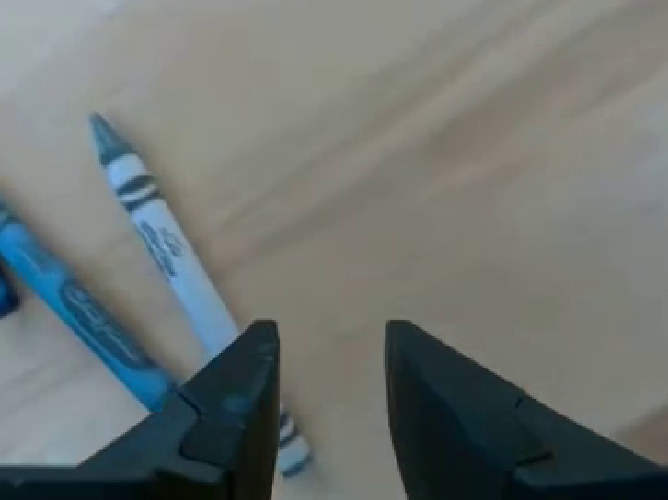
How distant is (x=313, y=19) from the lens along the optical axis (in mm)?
126

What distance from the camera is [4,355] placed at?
143mm

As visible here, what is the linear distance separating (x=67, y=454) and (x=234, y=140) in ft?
0.289

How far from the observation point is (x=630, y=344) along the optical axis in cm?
12.1

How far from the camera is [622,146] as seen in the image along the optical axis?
119 mm

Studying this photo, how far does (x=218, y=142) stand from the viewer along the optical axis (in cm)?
13.1

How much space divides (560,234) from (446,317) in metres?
0.028

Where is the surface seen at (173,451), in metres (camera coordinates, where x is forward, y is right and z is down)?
(0.059, -0.016, 0.020)

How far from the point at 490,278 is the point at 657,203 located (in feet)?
0.112

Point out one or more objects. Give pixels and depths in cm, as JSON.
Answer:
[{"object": "grey crayon", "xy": [173, 260], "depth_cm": 13.2}]

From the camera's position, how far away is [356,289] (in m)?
0.129

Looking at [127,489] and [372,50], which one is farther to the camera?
[372,50]

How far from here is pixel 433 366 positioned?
0.085m

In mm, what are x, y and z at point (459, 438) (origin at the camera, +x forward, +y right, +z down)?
(72, 15, 22)

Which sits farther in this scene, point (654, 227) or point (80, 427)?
point (80, 427)

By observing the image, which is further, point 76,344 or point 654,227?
point 76,344

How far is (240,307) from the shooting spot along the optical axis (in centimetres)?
13.3

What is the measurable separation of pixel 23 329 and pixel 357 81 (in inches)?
3.95
